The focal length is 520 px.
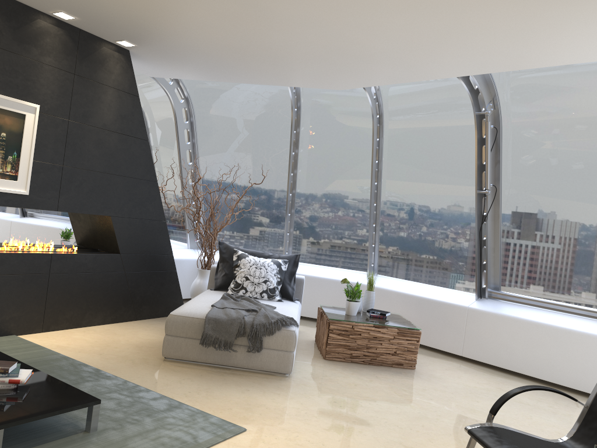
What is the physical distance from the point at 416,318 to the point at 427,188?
166cm

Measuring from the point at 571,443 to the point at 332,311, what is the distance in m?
3.21

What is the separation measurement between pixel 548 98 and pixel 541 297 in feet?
7.21

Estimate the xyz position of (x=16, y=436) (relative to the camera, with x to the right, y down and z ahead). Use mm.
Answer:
(-1523, 1145, 2793)

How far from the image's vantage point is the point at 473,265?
640cm

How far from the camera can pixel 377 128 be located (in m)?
6.94

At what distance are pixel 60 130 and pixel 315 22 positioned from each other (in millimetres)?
2586

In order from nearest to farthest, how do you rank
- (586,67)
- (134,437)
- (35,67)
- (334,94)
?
(134,437), (35,67), (586,67), (334,94)

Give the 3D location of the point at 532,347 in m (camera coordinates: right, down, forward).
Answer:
(2.46, 1.30, 5.43)

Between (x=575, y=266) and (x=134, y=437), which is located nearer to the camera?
(x=134, y=437)

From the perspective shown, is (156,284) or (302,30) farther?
(156,284)

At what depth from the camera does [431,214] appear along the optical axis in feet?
21.9

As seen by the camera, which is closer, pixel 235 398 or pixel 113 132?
pixel 235 398

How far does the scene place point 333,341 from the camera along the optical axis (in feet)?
17.1

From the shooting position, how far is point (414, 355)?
17.3ft

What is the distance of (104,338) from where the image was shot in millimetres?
4978

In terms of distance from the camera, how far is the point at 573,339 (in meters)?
5.17

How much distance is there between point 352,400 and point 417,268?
322cm

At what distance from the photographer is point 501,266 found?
20.2 feet

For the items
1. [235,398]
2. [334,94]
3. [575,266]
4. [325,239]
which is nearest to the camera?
[235,398]

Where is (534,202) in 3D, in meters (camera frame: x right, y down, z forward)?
(2.62, -0.24, 5.72)

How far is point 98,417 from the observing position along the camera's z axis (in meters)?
2.98

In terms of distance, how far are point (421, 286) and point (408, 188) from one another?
1294 mm
